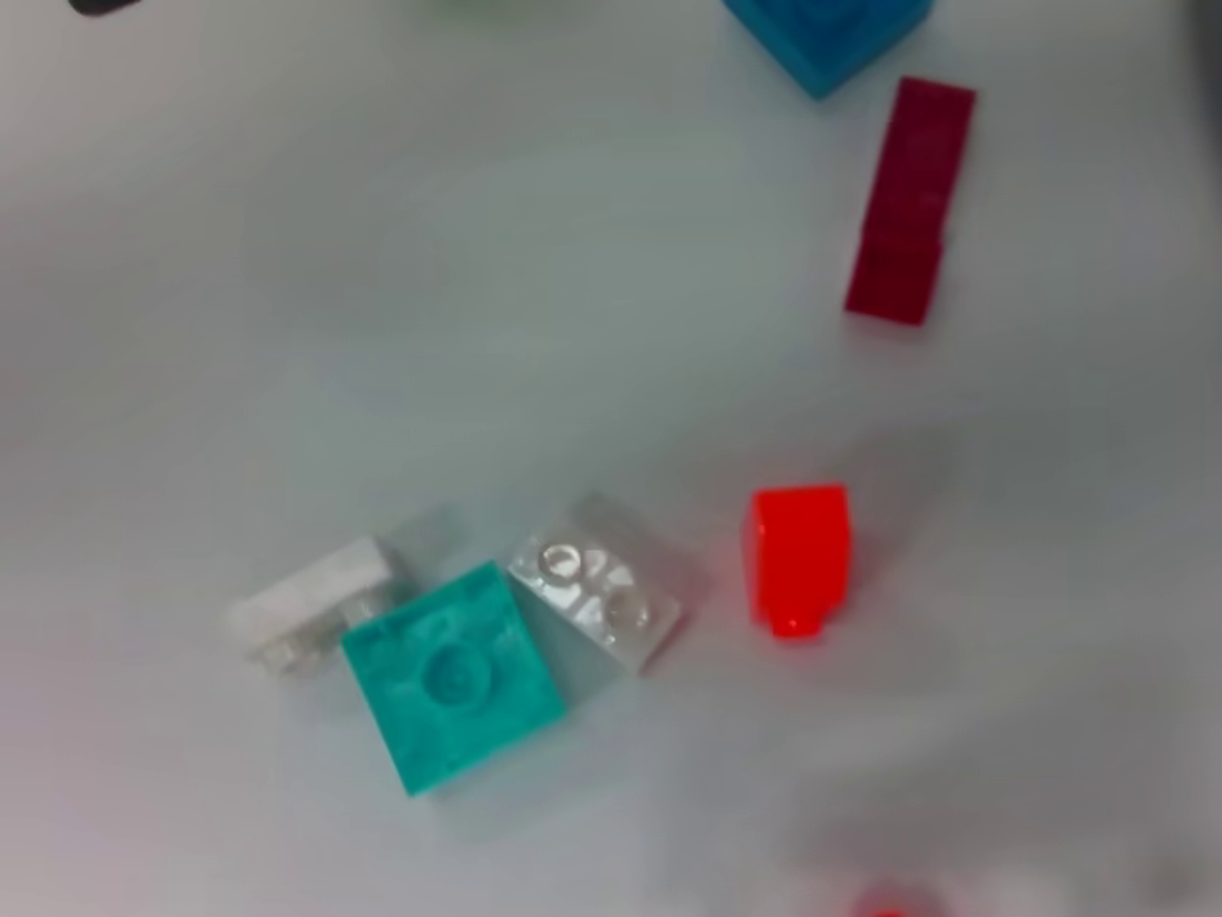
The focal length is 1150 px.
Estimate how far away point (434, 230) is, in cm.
24.3
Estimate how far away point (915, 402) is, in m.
0.231
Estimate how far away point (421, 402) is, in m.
0.234
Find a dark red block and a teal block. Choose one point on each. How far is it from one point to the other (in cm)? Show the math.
Dark red block: pixel (911, 199), depth ≈ 23.2 cm
Teal block: pixel (457, 673), depth ≈ 21.3 cm
Gap across the image ≈ 12.7 cm
Depth gap = 23.2 - 21.3 = 1.9 cm
Total distance = √(gap across the image² + depth gap²) = √(12.7² + 1.9²) = 12.8 cm
